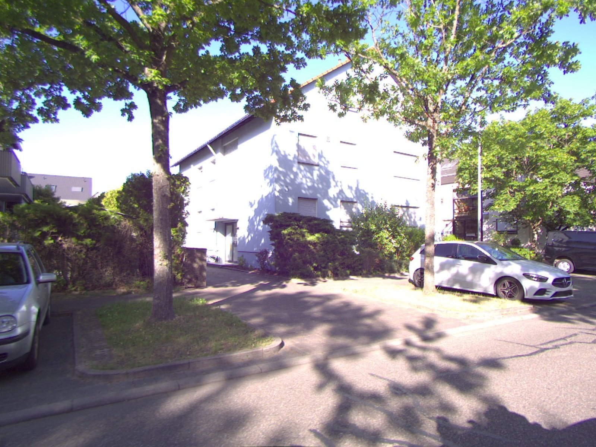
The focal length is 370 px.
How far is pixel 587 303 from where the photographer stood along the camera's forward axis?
9.54 metres

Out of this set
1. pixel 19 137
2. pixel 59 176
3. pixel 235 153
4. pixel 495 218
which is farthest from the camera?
pixel 59 176

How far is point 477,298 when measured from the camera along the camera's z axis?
938cm

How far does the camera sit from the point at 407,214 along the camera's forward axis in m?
20.4

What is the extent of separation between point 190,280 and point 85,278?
2.70 meters

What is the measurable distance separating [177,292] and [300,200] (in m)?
7.96

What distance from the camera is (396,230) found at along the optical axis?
16779 millimetres

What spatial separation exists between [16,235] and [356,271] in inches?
420

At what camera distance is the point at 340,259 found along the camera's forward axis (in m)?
13.6

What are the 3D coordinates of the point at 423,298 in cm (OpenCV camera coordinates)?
(305, 176, 905)

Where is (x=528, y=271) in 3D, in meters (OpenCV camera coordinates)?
(5.70, 1.15, 9.34)

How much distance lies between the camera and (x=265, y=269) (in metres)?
15.2

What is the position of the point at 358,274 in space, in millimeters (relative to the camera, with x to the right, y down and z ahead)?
(2321, 1870, 14166)

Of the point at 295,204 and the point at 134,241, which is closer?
the point at 134,241

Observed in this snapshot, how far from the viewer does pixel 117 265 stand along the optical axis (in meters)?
9.54

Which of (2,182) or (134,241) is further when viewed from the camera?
(2,182)

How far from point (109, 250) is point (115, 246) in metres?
0.18

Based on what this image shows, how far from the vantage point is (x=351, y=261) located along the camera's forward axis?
46.2ft

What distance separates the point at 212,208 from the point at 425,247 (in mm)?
14638

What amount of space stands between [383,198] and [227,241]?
8772 mm

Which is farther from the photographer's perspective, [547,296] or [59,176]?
[59,176]

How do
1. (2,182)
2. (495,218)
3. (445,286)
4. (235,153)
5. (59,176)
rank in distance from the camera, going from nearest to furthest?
(445,286) < (2,182) < (235,153) < (495,218) < (59,176)

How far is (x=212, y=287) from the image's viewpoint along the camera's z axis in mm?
10407
